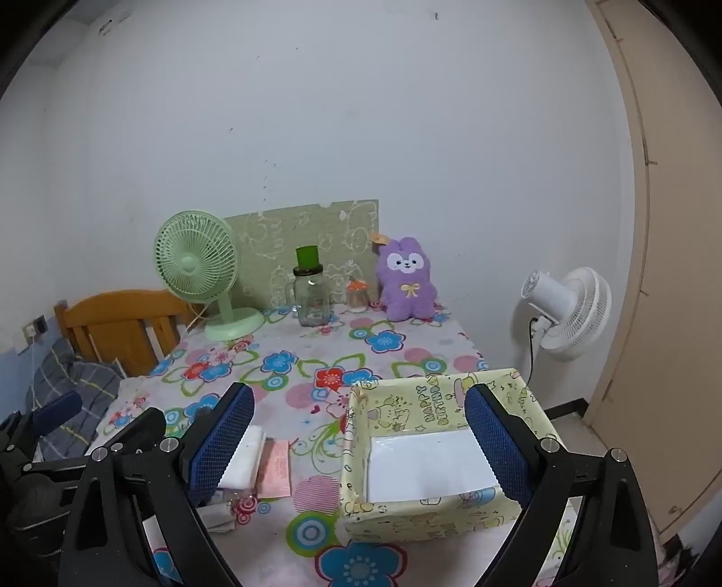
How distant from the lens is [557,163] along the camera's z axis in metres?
0.630

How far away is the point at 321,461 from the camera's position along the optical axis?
1.005ft

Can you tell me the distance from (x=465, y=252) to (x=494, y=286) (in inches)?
5.93

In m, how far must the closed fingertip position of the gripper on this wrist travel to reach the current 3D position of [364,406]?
0.180

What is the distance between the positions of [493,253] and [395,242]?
30.7 centimetres

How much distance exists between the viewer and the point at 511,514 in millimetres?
175

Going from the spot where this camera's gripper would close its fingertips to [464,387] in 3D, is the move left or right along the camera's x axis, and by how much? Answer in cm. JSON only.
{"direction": "right", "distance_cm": 11.8}

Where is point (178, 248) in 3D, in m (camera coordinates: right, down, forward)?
(-0.382, -0.131, 0.490)

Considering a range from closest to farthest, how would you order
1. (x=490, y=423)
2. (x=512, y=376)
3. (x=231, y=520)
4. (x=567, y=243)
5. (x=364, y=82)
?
(x=490, y=423) < (x=231, y=520) < (x=512, y=376) < (x=364, y=82) < (x=567, y=243)

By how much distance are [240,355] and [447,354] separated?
427mm

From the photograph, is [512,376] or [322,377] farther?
[322,377]

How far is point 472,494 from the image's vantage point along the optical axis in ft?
0.511

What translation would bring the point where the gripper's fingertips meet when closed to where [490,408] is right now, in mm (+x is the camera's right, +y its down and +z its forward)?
(48, 0, -38)

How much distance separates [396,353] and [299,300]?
265 millimetres

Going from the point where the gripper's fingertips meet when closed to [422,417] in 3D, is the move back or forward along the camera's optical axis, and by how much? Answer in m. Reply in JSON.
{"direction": "forward", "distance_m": 0.176}

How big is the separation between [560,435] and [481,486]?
1.191 m

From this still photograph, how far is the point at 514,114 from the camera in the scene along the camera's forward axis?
1.899ft

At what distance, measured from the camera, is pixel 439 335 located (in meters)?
0.575

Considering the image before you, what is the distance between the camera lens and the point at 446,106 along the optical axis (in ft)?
1.916

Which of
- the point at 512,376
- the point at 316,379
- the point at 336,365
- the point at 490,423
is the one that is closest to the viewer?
the point at 490,423

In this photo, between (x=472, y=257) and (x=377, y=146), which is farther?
(x=472, y=257)

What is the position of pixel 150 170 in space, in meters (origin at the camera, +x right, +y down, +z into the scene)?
(-0.651, -0.435, 0.604)

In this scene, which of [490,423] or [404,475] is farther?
[404,475]

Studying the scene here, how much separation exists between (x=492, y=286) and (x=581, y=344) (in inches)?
13.15

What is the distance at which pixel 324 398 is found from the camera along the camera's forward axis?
1.386 feet

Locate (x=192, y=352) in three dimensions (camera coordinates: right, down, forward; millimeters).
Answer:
(-398, 102, 578)

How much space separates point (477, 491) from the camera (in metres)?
0.158
